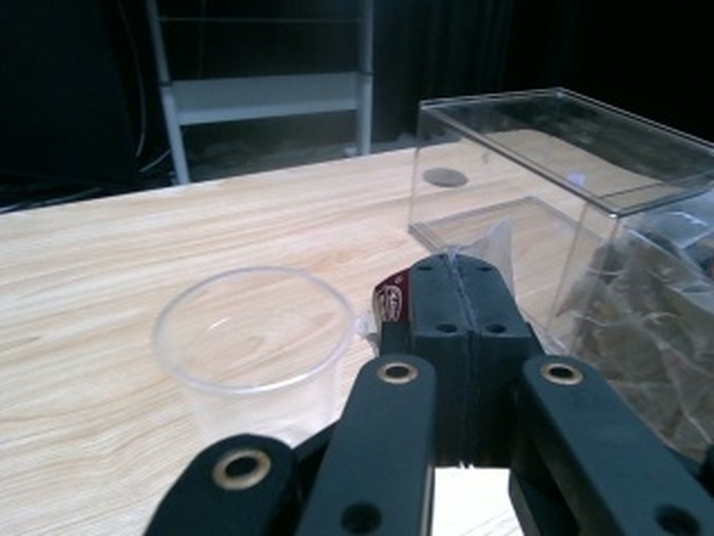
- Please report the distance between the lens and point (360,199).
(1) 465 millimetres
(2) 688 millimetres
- 1
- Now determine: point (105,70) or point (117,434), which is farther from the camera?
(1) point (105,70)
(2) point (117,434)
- 1
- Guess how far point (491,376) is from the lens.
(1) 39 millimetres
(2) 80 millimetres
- 2
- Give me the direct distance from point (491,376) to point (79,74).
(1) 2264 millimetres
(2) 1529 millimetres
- 2
